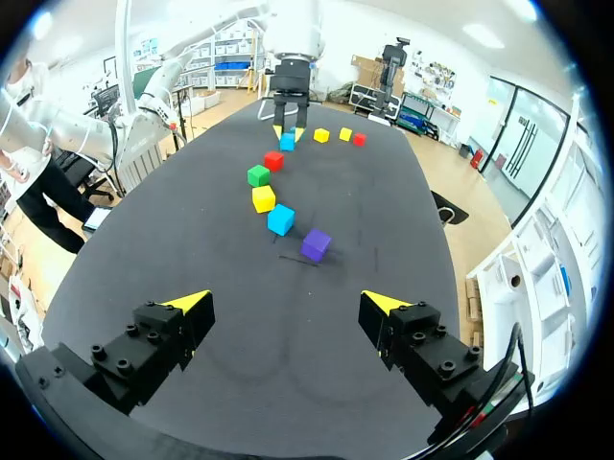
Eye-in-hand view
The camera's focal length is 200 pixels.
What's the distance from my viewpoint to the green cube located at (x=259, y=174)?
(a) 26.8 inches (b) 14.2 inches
b
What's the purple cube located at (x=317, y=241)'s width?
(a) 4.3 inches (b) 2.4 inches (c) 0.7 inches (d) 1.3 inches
d
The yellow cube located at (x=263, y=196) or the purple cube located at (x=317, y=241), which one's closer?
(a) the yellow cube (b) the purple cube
b
